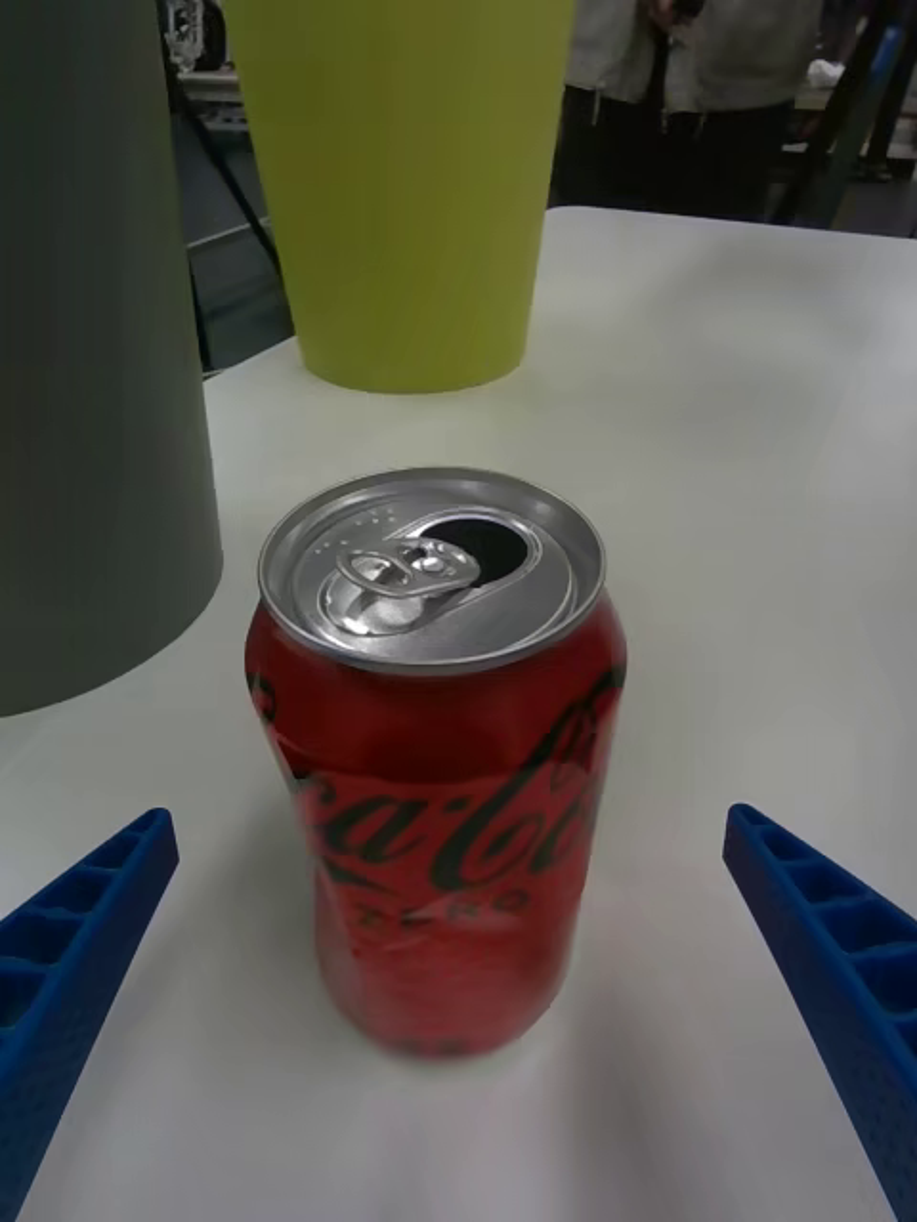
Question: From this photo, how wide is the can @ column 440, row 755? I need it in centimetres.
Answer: 5.4 centimetres

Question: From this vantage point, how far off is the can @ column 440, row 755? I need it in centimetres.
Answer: 10.6 centimetres

